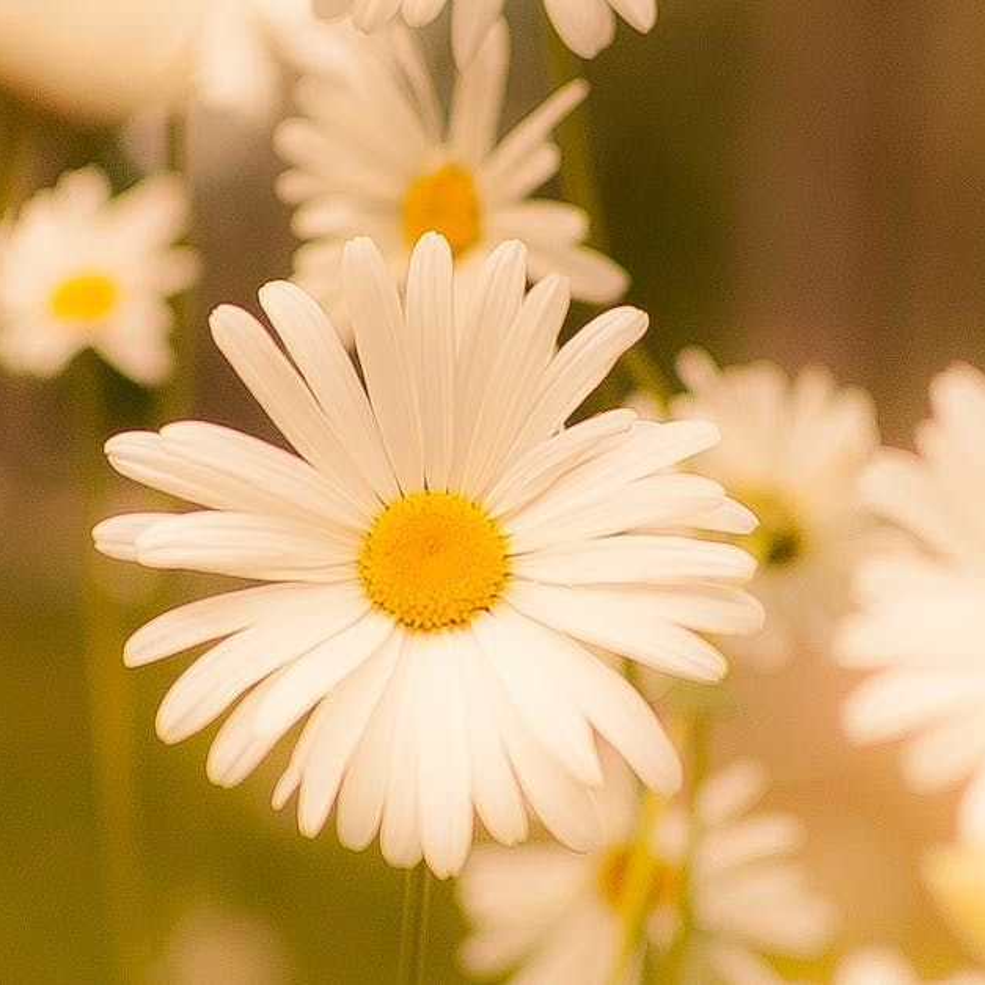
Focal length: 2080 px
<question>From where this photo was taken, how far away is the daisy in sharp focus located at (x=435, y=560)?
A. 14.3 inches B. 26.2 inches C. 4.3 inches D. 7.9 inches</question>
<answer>D</answer>
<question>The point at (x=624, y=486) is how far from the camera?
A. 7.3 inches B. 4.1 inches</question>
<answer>A</answer>
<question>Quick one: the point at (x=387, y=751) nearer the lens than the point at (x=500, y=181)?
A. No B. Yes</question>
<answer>B</answer>
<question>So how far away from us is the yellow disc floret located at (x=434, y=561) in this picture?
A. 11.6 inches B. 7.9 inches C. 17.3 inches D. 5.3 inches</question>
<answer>B</answer>
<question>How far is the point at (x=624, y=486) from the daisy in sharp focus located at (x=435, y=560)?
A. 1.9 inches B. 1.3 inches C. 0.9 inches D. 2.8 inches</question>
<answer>C</answer>
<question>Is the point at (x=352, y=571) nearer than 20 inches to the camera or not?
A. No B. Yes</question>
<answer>B</answer>
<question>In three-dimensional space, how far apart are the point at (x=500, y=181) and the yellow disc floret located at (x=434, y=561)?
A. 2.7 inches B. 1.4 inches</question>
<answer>A</answer>
